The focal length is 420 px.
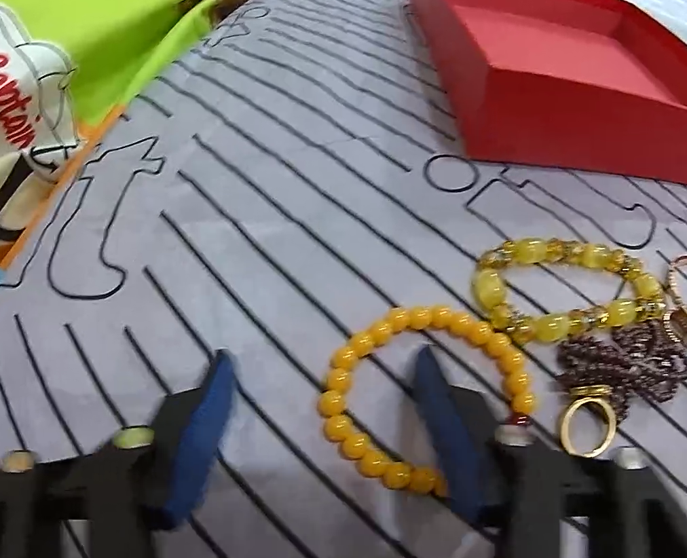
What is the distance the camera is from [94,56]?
213 mm

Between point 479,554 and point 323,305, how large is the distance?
0.094 meters

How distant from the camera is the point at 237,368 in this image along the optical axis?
0.124 metres

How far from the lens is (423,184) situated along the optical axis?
173 mm

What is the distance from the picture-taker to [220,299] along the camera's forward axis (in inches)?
5.42

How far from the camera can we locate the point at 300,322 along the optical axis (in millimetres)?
135

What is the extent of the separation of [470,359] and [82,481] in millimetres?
114

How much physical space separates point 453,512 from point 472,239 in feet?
0.326

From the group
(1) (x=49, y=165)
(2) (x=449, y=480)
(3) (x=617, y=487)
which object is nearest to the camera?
(3) (x=617, y=487)

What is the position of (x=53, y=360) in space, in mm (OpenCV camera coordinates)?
(-101, 31, 119)

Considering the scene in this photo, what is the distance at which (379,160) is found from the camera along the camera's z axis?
0.592 feet

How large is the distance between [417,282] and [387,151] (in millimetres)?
71

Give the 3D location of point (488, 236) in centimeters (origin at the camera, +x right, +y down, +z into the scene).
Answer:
(5.7, -1.6, 15.8)

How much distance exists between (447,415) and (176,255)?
0.110 metres

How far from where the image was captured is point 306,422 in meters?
0.117

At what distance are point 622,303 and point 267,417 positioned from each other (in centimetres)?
13.1

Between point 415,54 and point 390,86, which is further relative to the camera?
point 415,54

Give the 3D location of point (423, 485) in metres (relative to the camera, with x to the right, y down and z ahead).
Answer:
(0.023, 0.058, 0.106)

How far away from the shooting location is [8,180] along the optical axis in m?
0.185

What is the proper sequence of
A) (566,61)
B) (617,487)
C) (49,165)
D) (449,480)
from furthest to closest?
(566,61) > (49,165) > (449,480) > (617,487)

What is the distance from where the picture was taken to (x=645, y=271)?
5.85 inches

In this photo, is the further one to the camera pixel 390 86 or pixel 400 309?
pixel 390 86

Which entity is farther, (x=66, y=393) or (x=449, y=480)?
(x=66, y=393)
